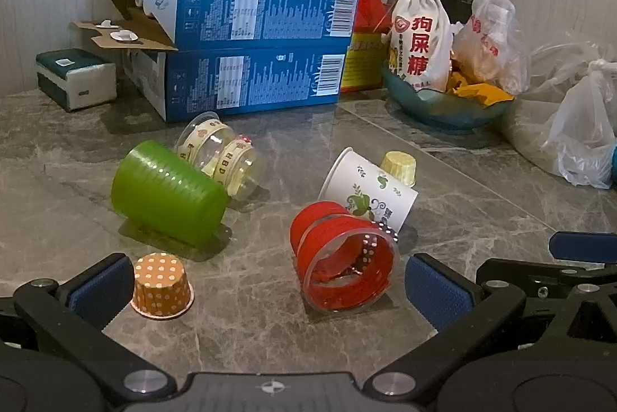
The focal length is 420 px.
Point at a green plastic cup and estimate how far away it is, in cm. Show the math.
Location: (157, 189)
Edges: (119, 167), (220, 220)
Size in the image = sqrt((220 - 119)^2 + (220 - 167)^2) = 114 px
Actual size: about 9.8 cm
Distance = focal length * actual size / size in the image = 420 * 9.8 / 114 = 36.1 cm
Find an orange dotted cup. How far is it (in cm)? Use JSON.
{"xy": [163, 293], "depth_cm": 27.8}
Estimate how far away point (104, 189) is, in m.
0.42
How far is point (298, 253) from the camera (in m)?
0.31
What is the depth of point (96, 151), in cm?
48.8
